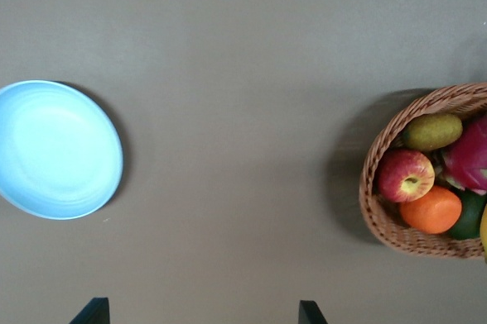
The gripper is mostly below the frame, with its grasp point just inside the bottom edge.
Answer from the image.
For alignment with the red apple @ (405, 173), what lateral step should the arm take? Right: 24.3 cm
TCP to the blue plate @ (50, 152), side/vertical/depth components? Left: 24.5 cm, then up: 10.2 cm, then forward: 31.1 cm
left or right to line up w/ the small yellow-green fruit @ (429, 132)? Right
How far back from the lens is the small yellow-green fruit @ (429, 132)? 40.5 cm
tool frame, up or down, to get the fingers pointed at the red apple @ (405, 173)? Up
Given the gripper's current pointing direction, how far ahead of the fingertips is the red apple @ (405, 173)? 25.4 cm
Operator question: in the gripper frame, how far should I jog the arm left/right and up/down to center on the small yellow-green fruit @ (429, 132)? Right: 27.1 cm, then up: 12.4 cm
